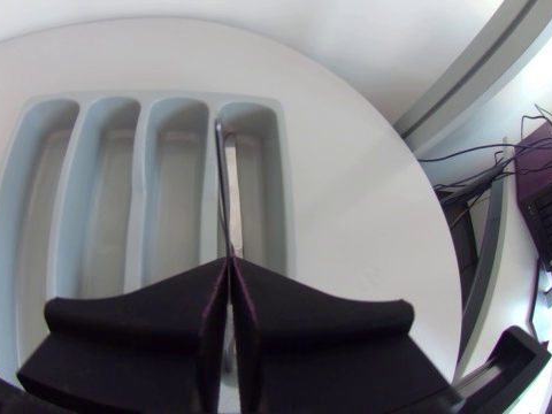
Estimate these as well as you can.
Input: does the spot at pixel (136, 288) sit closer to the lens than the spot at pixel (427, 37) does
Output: yep
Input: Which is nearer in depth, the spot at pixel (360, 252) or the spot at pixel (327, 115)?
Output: the spot at pixel (360, 252)
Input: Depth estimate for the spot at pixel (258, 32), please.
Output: 41cm
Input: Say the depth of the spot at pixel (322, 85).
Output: 36cm
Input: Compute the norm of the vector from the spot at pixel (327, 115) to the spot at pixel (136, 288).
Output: 31cm
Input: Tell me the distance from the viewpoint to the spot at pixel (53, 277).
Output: 14cm
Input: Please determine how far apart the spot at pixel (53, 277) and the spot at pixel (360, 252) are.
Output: 30cm
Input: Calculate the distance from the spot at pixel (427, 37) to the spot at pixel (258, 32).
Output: 37cm
